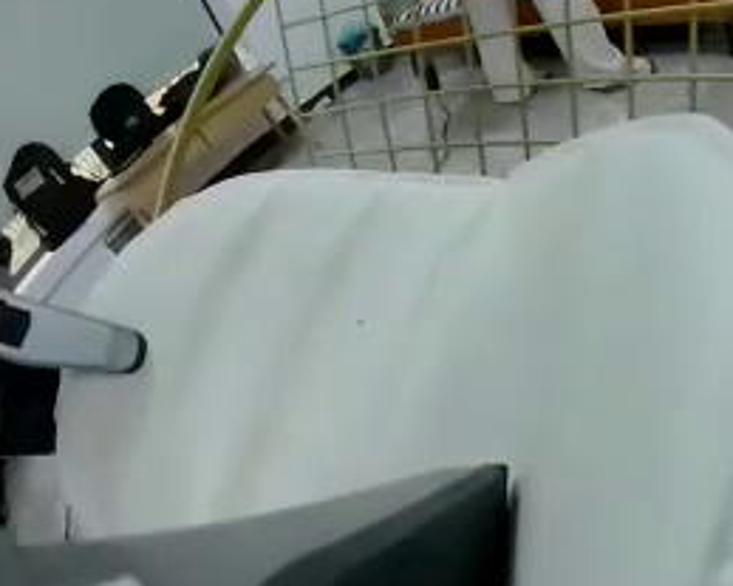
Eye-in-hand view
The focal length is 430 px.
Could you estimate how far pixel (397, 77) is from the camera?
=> 2367 mm.
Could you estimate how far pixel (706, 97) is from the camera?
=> 941 mm.
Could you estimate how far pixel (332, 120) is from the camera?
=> 2362 mm.
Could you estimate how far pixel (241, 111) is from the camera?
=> 1893 mm.
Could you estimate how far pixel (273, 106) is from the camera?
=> 2478 mm.
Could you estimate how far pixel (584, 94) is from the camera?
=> 1287 mm.
